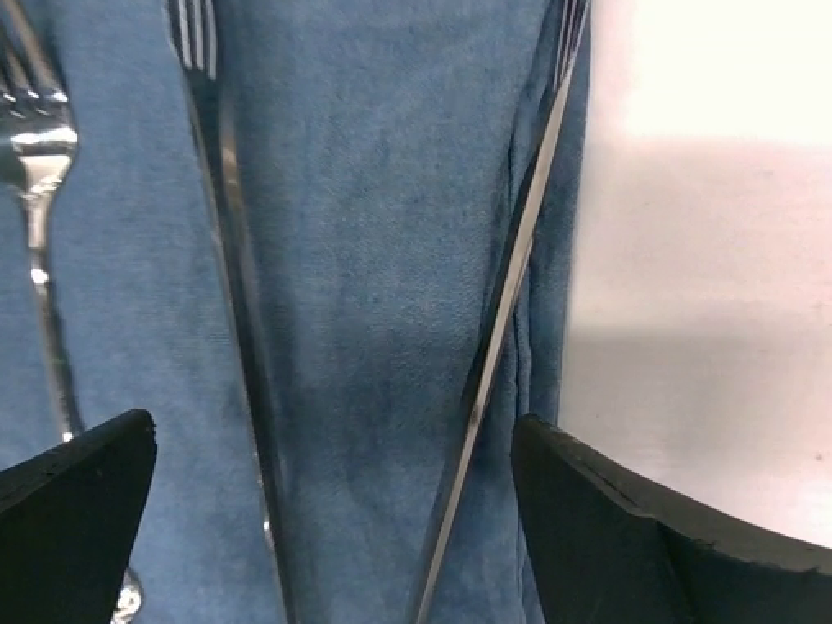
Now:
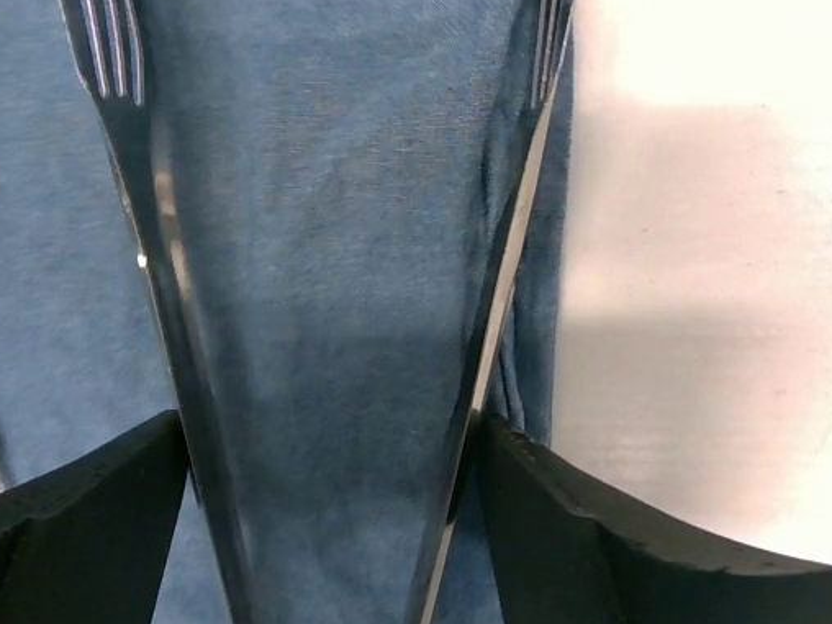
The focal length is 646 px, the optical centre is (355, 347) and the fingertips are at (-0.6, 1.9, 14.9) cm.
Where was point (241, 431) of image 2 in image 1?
[286, 370]
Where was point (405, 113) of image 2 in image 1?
[445, 91]
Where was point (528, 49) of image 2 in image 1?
[552, 39]
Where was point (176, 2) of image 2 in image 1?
out of view
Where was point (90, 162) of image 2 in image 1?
[167, 128]
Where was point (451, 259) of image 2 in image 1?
[479, 216]
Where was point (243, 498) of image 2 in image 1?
[283, 433]
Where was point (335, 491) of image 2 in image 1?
[367, 426]
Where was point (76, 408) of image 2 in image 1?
[141, 344]
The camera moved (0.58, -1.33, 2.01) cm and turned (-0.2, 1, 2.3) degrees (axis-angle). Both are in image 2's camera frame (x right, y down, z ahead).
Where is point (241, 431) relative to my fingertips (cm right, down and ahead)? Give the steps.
In image 1: (286, 370)
Lens distortion: small
Corrected for the turn = (286, 370) rotated by (0.2, -1, -2.3) degrees = (276, 371)
Shift in y = 371 - 431 = -60 px
Pixels from centre = 371 - 347 = 24 px
Depth = (focal length * move down - pixels from centre * move ahead) / shift = (646 * (-1.33) - 24 * 2.01) / (-60) = (-859.18 - 48.24) / (-60) = -907.42 / (-60) = 15.1 cm
Right of the camera = (x - centre x) * depth / focal length = (241 - 355) * 15.1 / 646 = -2.7 cm
Down from the camera = (y - centre y) * depth / focal length = (431 - 347) * 15.1 / 646 = 2.0 cm
From the fingertips = (right, down, depth) - fingertips = (-2.7, 2.0, 15.1) - (-0.6, 1.9, 14.9) = (-2.1, 0.1, 0.2) cm
Between the fingers? maybe
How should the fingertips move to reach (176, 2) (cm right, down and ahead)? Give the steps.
In image 1: out of view, so can't triangulate
Depth: about 13.4 cm
Right of the camera: about -3.8 cm
Down from the camera: about -7.3 cm
From the fingertips = (right, down, depth) - fingertips = (-3.8, -7.3, 13.4) - (-0.6, 1.9, 14.9) = (-3.2, -9.2, -1.5) cm
Between the fingers? no
